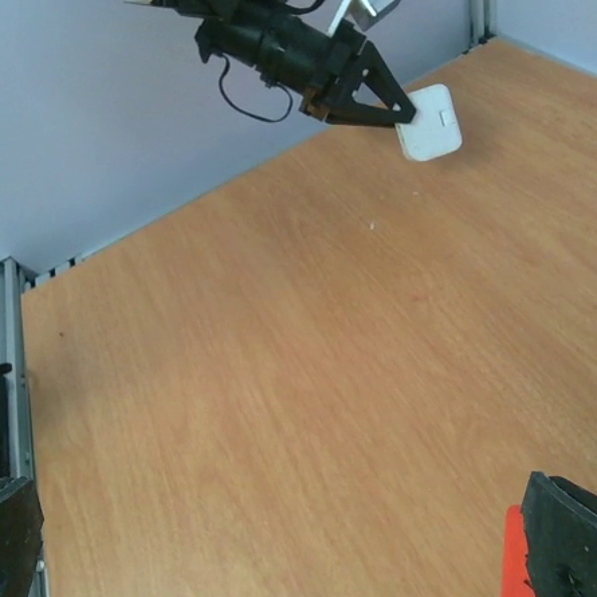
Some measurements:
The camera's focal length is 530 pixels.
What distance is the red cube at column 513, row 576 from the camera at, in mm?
241 mm

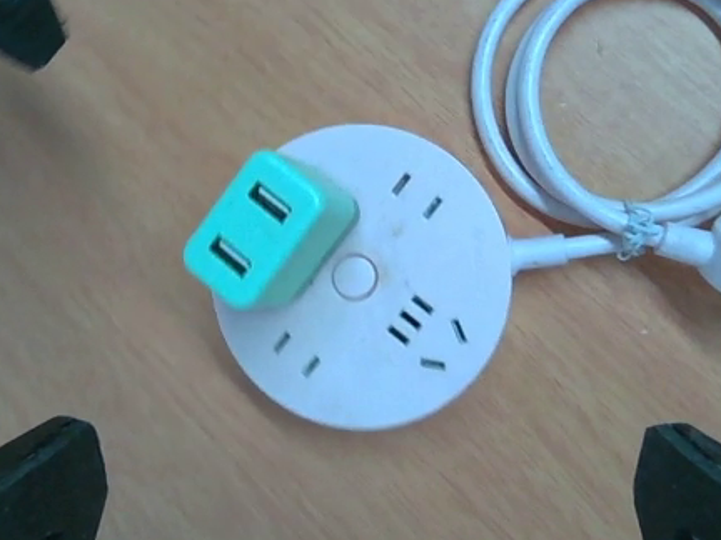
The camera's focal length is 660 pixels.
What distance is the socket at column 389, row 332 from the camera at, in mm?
211 mm

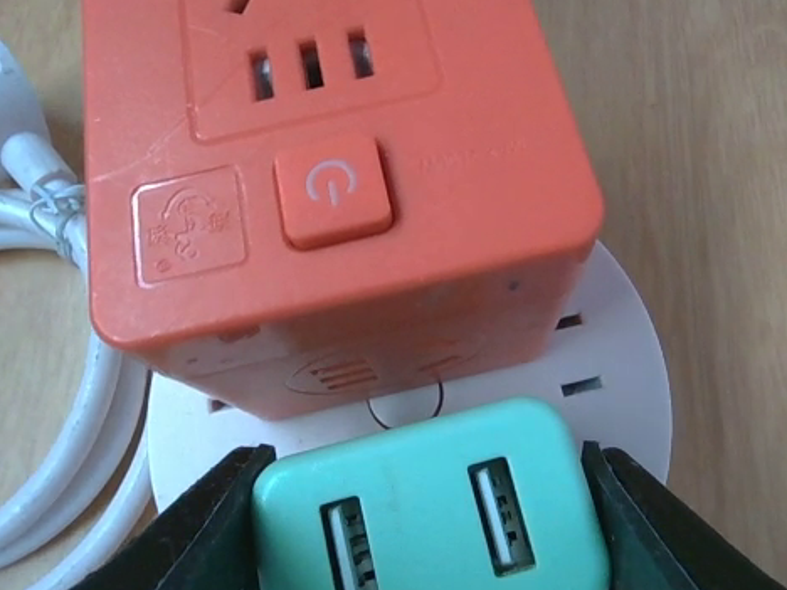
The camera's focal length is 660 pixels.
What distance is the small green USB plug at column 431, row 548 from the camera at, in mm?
74 mm

